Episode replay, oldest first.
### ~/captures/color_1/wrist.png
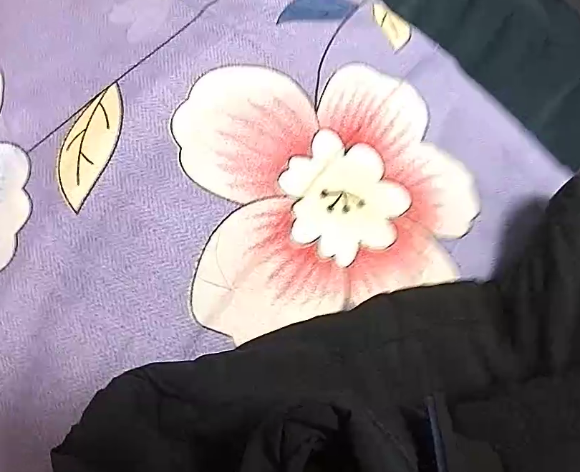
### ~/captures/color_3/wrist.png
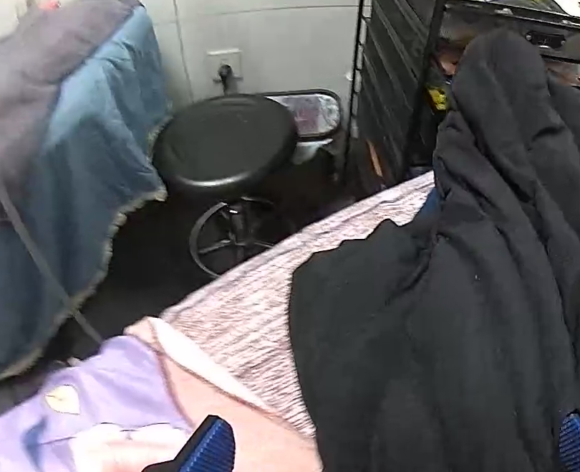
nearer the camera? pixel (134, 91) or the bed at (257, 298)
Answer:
the bed at (257, 298)
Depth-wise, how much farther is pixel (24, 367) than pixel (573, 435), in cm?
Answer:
approx. 74.2 cm
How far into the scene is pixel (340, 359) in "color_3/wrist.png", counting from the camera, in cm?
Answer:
approx. 11.6 cm
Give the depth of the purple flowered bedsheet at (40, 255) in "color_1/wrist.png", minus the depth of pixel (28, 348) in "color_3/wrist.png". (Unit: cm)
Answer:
-61.7 cm
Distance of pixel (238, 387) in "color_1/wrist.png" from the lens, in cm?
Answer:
approx. 14.6 cm
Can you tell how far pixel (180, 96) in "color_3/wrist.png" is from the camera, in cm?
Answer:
approx. 122.3 cm
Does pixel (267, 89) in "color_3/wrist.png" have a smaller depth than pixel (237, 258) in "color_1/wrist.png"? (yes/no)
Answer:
no
